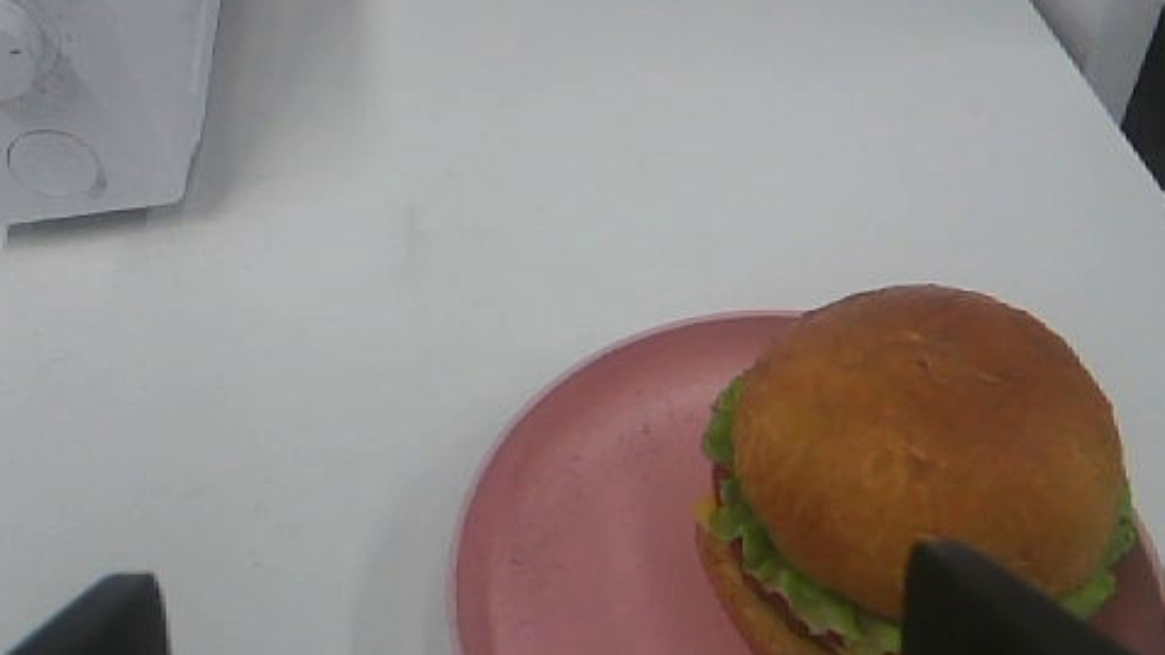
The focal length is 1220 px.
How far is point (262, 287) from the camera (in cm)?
51.2
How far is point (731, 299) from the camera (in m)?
0.486
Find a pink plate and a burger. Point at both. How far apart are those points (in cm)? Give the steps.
Pink plate: pixel (580, 636), depth ~ 38.4 cm
Burger: pixel (921, 477), depth ~ 31.2 cm
Difference in the image plane ~ 10.2 cm
Depth difference = 38.4 - 31.2 = 7.2 cm
Total distance = sqrt(difference in the image plane**2 + depth difference**2) = sqrt(10.2**2 + 7.2**2) = 12.5 cm
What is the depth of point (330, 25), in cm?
63.7
